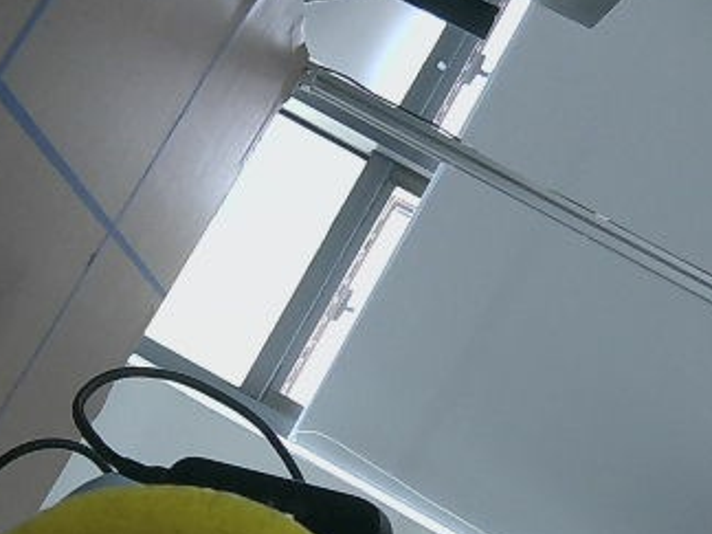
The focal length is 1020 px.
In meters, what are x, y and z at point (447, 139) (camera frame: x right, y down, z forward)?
(0.131, -0.184, 1.502)

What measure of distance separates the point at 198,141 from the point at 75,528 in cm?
103.5

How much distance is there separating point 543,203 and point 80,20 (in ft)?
2.950

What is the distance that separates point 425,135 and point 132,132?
61.3 centimetres

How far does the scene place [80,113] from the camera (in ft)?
2.746

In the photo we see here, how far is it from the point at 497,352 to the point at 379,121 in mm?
1243

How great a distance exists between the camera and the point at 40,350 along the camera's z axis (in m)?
1.041

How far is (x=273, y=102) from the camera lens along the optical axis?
4.735 feet

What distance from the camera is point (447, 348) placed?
263.1 cm

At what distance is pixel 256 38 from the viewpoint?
3.923ft

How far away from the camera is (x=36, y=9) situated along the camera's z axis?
68.0 cm

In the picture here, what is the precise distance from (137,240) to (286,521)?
1011 mm

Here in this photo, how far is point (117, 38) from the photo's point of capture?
2.730 ft

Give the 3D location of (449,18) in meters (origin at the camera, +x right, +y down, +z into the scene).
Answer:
(0.111, -0.295, 1.249)

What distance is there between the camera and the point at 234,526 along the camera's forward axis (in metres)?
0.185

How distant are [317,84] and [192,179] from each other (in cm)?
33.5

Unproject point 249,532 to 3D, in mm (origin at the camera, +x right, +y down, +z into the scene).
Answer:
(-20, 49, 184)

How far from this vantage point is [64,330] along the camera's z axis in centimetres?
109.1
